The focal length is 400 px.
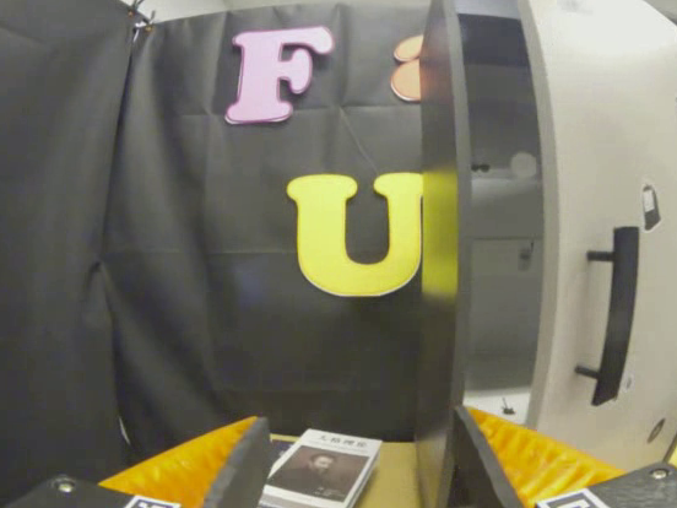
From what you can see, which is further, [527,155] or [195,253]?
[195,253]

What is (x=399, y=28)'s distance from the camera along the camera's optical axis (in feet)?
3.210

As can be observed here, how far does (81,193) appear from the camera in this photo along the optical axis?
814 mm

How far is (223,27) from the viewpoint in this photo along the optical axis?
974mm

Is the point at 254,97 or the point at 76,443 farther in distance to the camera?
the point at 254,97

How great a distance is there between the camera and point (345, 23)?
3.196 ft

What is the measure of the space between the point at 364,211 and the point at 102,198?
26.93 inches

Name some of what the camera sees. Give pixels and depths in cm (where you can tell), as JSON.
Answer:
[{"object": "cabinet", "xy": [444, 273]}, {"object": "books", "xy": [319, 476], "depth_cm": 60.3}, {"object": "handle", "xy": [616, 312]}]

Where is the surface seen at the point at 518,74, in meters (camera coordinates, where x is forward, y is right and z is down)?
(0.670, 0.372, -0.420)

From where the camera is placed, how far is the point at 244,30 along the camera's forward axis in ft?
3.201

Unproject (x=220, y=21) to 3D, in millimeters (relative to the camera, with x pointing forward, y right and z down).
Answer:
(976, -382, -810)

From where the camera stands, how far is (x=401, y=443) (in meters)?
0.883

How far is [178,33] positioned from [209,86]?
0.285m

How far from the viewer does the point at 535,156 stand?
2.227 feet

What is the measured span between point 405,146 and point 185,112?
2.002 feet

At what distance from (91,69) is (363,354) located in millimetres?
1123

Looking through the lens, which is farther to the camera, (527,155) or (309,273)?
(309,273)

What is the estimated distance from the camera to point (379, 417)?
35.97 inches
